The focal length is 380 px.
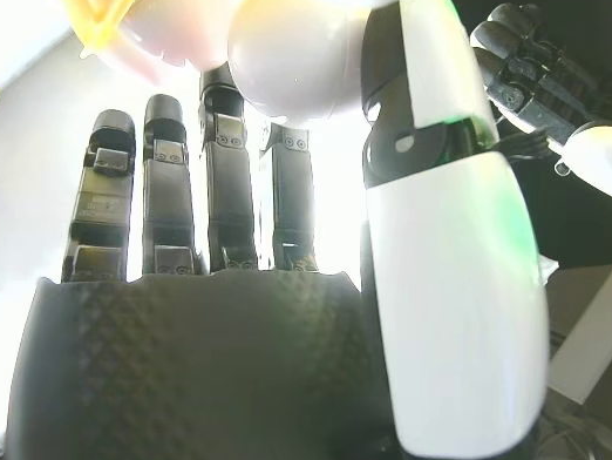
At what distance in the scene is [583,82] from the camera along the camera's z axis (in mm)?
205

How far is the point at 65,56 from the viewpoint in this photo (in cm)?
31.5

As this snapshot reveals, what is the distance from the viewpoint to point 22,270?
1.087 ft

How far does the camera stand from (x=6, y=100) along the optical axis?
0.302 m

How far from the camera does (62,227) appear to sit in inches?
13.45

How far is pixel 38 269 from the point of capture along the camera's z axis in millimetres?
337

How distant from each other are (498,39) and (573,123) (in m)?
0.063

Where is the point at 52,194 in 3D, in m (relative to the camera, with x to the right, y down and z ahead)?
(-0.230, -0.033, 0.333)

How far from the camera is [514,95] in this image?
0.682 feet

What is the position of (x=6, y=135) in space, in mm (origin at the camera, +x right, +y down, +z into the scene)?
(-253, -80, 307)

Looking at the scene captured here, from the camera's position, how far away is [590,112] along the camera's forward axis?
204 millimetres

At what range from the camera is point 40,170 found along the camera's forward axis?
0.325 metres

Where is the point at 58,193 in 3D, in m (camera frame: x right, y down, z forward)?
(-0.226, -0.034, 0.335)
